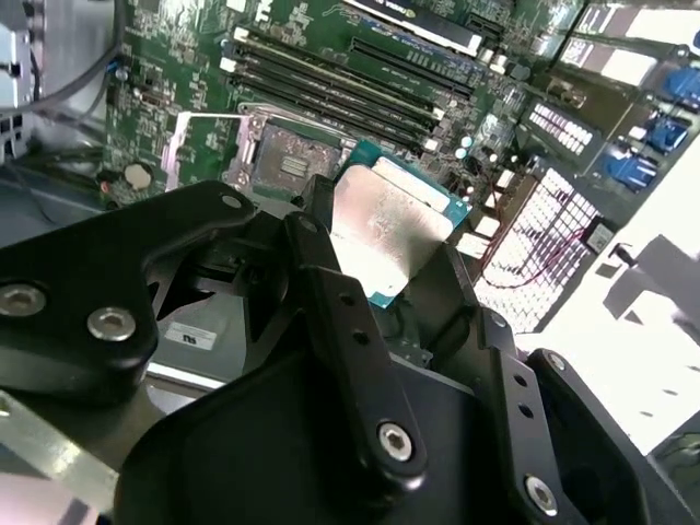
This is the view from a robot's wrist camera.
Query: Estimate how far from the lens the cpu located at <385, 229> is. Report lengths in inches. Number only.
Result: 6.1
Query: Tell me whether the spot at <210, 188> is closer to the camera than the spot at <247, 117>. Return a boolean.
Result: True
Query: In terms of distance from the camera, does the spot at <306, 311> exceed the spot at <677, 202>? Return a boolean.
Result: False
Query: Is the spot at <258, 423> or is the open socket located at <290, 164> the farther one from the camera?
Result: open socket located at <290, 164>
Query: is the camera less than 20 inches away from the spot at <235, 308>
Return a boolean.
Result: True
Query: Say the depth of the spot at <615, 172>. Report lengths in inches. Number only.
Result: 8.2
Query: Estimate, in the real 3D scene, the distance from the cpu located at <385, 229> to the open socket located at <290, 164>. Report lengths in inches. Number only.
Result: 7.8
